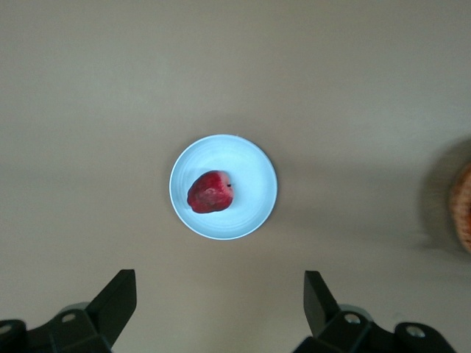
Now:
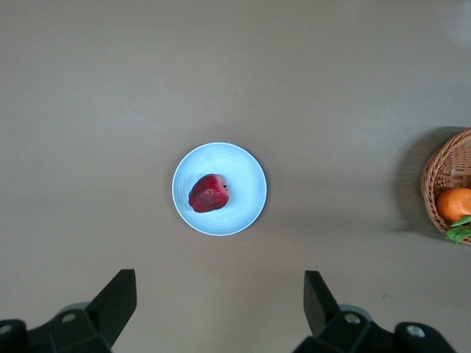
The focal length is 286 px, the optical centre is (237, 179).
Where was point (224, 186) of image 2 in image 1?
[229, 185]
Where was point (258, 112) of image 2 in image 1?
[273, 102]
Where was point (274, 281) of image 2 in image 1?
[276, 291]
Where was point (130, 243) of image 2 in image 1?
[120, 239]
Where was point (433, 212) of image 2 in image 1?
[464, 230]
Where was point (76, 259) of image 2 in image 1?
[60, 254]
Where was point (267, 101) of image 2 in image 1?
[284, 90]
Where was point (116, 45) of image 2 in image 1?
[113, 12]
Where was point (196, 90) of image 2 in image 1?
[203, 72]
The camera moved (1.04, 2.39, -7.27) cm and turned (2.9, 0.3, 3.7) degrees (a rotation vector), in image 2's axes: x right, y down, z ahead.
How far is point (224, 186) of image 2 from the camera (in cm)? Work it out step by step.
In image 1: (229, 185)
Lens distortion: small
Without the rotation = (229, 185) rotated by (-2.9, -0.3, -3.7) degrees = (228, 200)
Parallax in y = 200 − 186 = 14 px
Pixels from centre = 200 − 179 = 21 px
Depth = (focal length × move down − pixels from centre × move ahead) / parallax = (286 × 2.39 − 21 × (-7.27)) / 14 = (683.54 − (-152.67)) / 14 = 836.21 / 14 = 59.7 cm
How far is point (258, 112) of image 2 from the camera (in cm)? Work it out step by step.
In image 1: (273, 102)
Lens distortion: small
Without the rotation = (273, 102) rotated by (-2.9, -0.3, -3.7) degrees = (267, 115)
Parallax in x = 267 − 258 = 9 px, too small to triangulate
Depth by eye ≈ 60.4 cm
